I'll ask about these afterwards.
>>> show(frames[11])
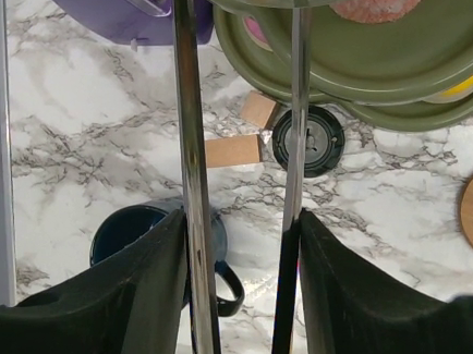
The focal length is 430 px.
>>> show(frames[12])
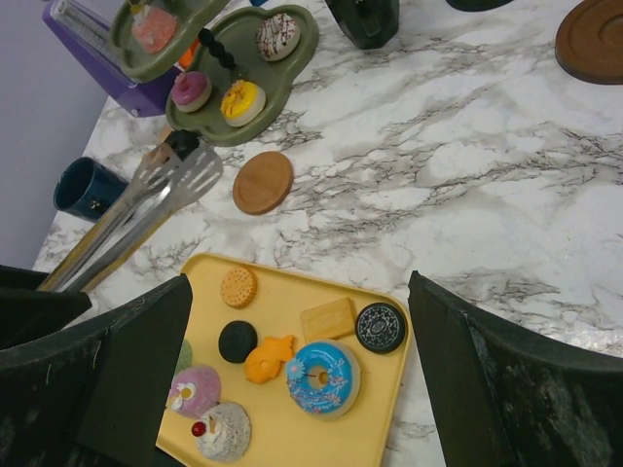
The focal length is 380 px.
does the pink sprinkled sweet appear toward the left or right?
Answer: left
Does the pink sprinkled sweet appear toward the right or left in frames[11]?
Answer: right
